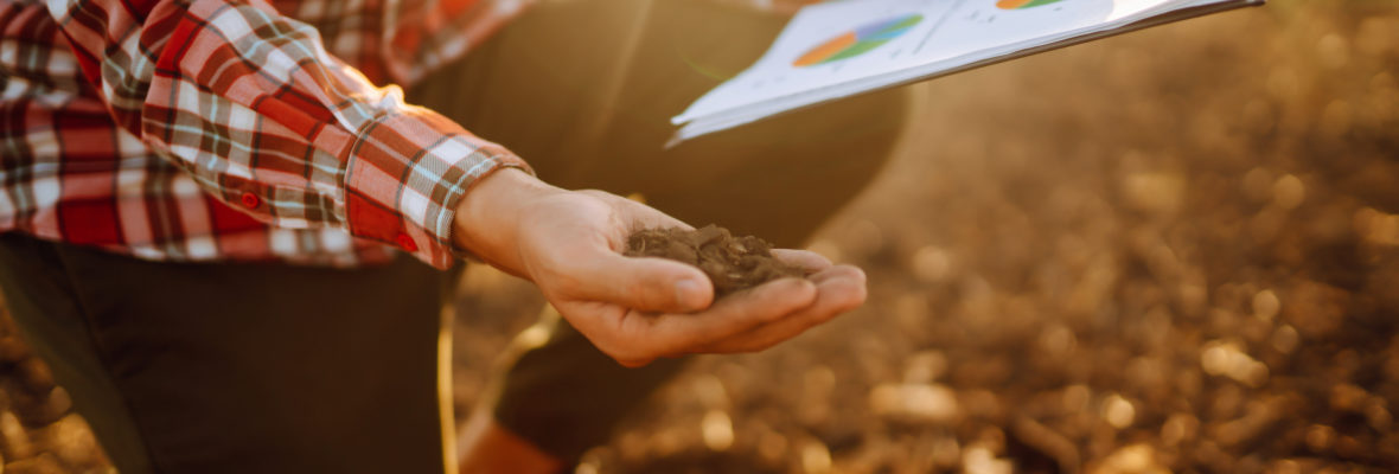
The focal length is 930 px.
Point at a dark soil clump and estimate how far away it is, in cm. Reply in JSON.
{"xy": [714, 256], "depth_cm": 41.7}
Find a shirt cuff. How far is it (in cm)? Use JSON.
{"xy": [416, 181], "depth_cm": 43.2}
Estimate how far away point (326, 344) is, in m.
0.583
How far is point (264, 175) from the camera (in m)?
0.464
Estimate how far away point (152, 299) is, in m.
0.531
